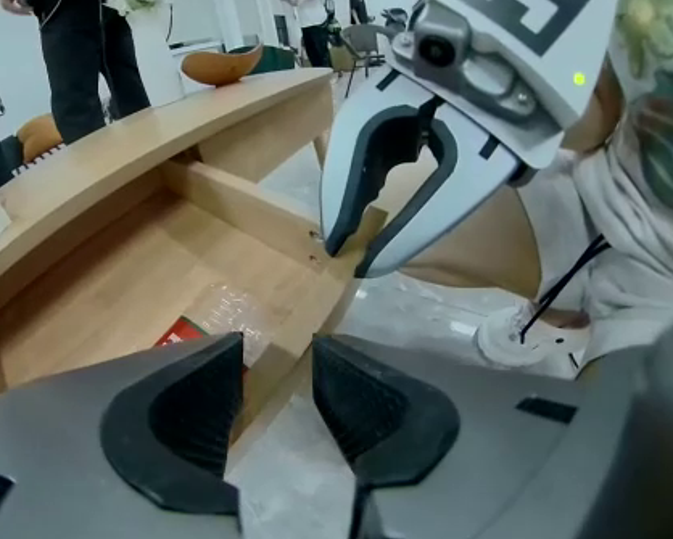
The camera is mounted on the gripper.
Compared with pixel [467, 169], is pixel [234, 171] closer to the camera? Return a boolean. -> False
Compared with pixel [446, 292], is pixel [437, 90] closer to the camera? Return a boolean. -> True
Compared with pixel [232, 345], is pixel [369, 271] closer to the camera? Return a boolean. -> False
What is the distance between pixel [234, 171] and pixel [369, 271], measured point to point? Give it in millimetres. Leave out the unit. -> 268
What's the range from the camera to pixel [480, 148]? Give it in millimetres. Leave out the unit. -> 109
